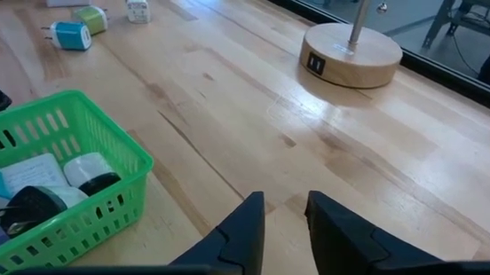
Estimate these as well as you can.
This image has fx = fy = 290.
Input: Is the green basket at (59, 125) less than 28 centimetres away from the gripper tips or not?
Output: Yes
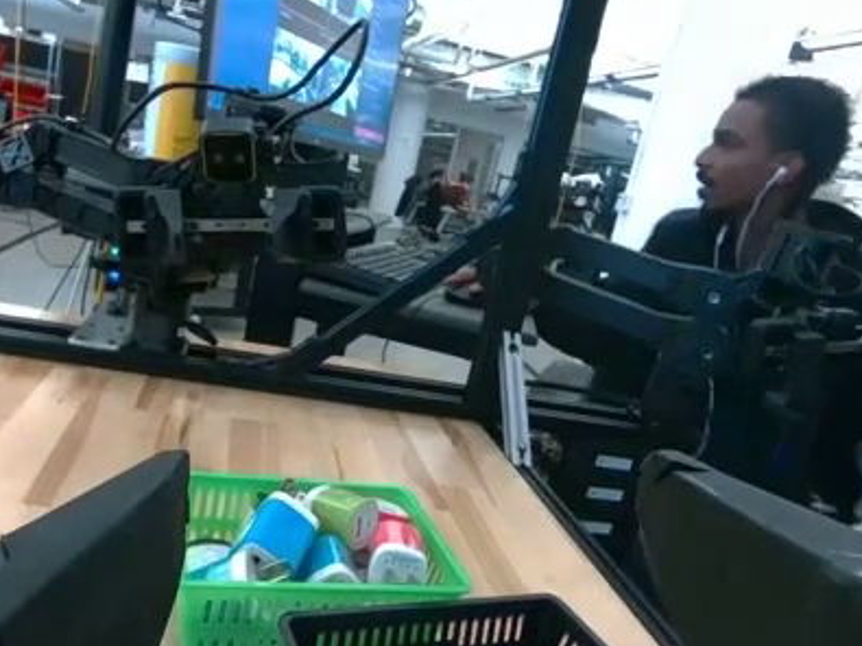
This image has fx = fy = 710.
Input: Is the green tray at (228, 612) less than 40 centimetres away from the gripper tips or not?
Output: Yes
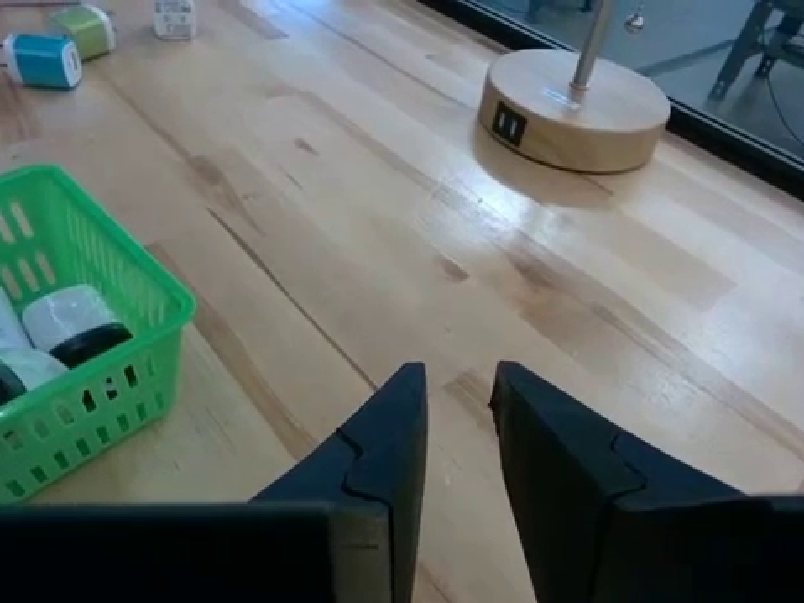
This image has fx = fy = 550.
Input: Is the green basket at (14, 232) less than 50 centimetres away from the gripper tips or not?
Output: Yes
